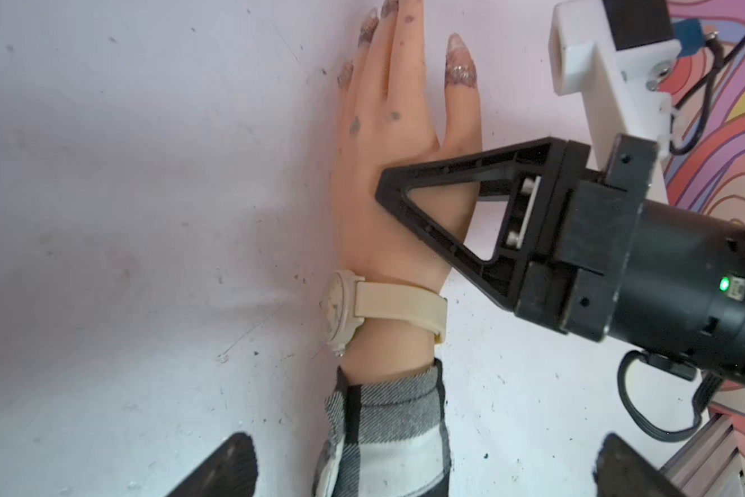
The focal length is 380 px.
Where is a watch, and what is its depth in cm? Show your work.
Pixel: (391, 305)
Endpoints: (325, 315), (446, 299)
Apparent size = sqrt((446 - 325)**2 + (315 - 299)**2) = 122 px
Physical size ~ 5.9 cm
Depth = focal length * physical size / apparent size = 380 * 5.9 / 122 = 18.4 cm
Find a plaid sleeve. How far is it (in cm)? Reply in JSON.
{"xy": [386, 470], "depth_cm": 16.1}
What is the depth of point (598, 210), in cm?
13.2
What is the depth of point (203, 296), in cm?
18.4
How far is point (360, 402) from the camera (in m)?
0.17
